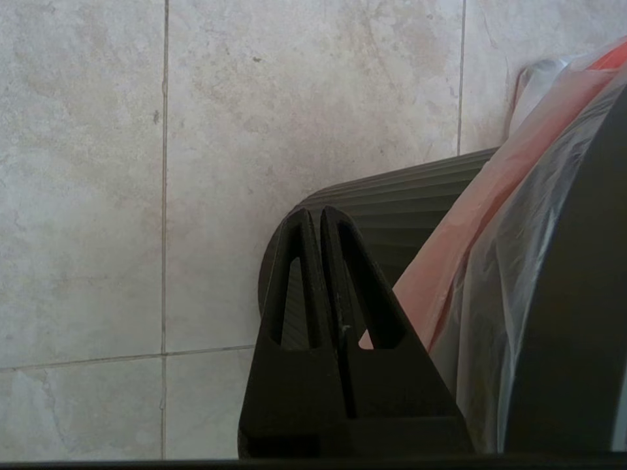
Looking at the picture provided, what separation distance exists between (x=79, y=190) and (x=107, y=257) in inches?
2.24

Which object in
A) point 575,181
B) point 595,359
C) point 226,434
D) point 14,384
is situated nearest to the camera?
point 595,359

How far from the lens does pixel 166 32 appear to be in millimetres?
349

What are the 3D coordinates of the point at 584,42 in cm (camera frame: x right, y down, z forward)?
(32.6, -23.3, 54.5)

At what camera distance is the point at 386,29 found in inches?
16.81

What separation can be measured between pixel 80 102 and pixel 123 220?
0.097m

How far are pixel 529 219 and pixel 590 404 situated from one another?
0.046 m

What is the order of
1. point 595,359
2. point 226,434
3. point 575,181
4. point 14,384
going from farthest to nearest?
1. point 226,434
2. point 14,384
3. point 575,181
4. point 595,359

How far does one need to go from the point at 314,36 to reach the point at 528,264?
1.140 feet

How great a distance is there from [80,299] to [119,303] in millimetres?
30

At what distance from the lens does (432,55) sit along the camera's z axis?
451mm

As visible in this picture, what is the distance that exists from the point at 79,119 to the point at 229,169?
0.124 metres

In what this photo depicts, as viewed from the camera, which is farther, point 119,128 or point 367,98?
point 367,98

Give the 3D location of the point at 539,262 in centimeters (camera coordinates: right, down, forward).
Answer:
(5.5, 0.7, 10.9)

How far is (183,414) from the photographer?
14.02 inches

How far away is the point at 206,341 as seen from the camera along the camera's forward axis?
36.3cm

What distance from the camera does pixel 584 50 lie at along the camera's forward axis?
54.6cm

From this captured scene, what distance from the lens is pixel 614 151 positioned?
0.113 metres

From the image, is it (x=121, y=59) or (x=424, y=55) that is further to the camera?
(x=424, y=55)

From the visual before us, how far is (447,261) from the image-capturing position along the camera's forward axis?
5.04 inches

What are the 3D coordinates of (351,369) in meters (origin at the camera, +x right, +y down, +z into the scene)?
(0.006, 0.024, 0.077)

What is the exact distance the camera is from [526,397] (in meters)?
0.099
